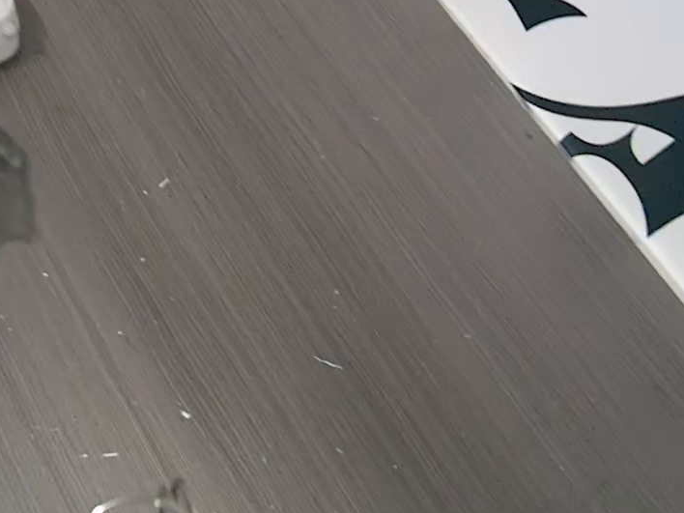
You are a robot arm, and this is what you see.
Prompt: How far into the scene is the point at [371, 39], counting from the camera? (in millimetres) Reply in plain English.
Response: The distance from the camera to the point at [371, 39] is 669 mm.

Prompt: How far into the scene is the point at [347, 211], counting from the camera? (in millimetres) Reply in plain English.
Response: The distance from the camera to the point at [347, 211] is 567 mm.

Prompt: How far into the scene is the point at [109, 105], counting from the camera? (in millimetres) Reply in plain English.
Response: The distance from the camera to the point at [109, 105] is 522 mm.

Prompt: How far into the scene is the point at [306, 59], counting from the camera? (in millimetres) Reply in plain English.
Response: The distance from the camera to the point at [306, 59] is 624 mm.

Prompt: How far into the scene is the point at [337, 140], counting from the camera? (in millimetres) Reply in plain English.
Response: The distance from the camera to the point at [337, 140] is 597 mm.

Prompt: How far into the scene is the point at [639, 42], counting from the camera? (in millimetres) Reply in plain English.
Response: The distance from the camera to the point at [639, 42] is 636 mm.

